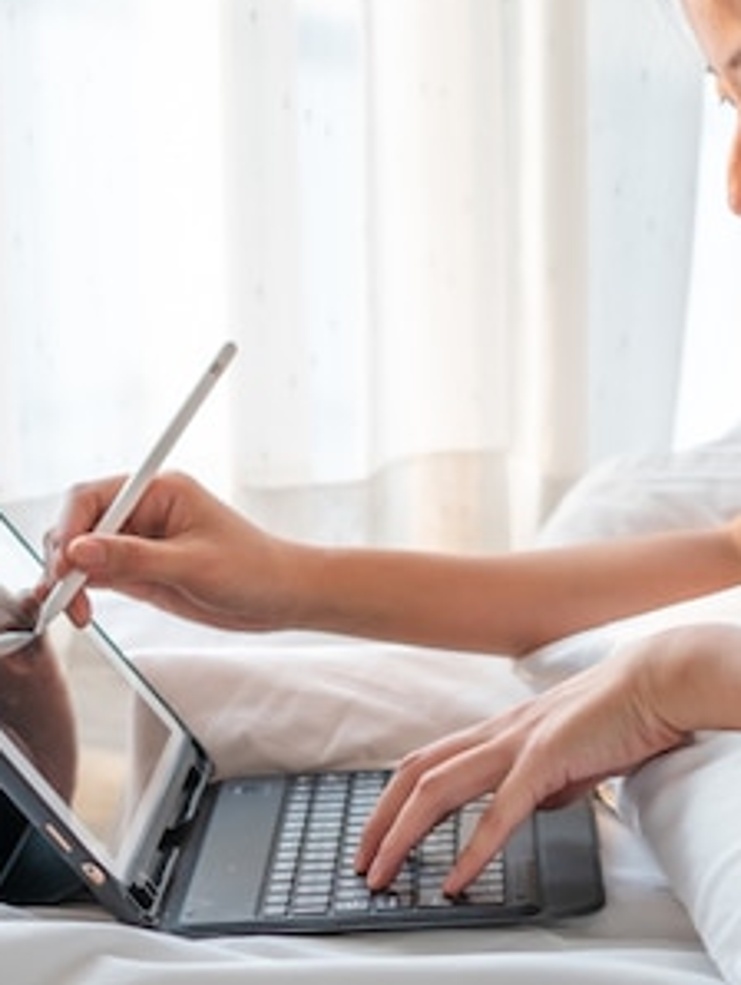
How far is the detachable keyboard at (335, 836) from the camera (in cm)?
104.0
